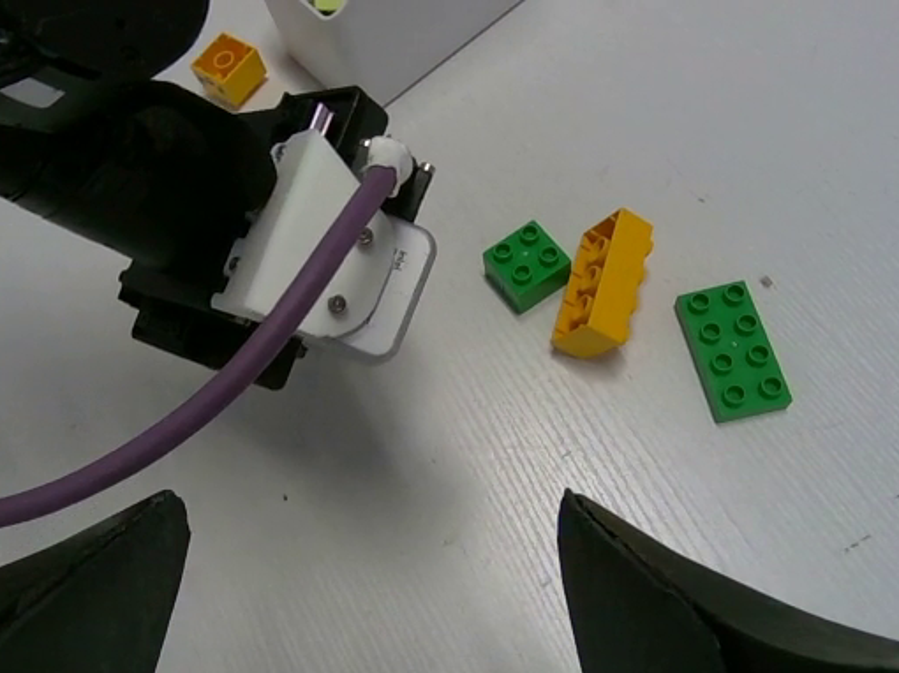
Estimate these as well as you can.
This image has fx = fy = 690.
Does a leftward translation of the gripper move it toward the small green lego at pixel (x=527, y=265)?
no
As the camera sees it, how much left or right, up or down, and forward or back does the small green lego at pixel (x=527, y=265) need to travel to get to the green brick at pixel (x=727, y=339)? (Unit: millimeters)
88 to the right, 38 down and 19 back
